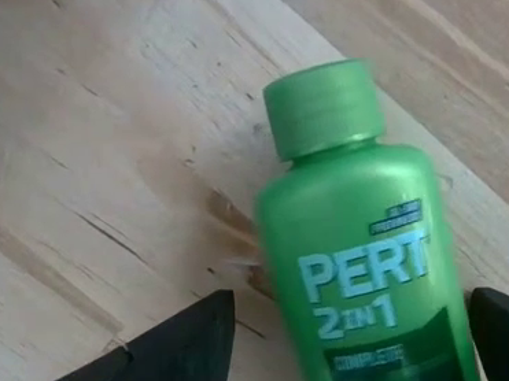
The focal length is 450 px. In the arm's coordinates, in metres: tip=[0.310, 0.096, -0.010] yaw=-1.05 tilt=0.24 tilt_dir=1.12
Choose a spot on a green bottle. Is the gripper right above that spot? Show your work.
Green bottle: pixel (358, 310)
Spot straight below the gripper: (361, 304)
Offset right in the picture ≈ 0.000 m
Offset up in the picture ≈ 0.007 m
Picture right, in the arm's axes = (cos(yaw), sin(yaw)) = (cos(-1.05), sin(-1.05)) = (0.498, -0.867)
Picture up, in the arm's axes = (-sin(yaw), cos(yaw)) = (0.867, 0.498)
Move = offset right × picture right + offset up × picture up = 0.000 × (0.498, -0.867) + 0.007 × (0.867, 0.498) = (0.006, 0.003) m
New position = tip + move = (0.310, 0.096) + (0.006, 0.003) = (0.316, 0.099) m
Distance to move = √(0.006² + 0.003²) = 0.007 m
Lined up (within 0.02 m)? 0.007 < 0.02, so yes
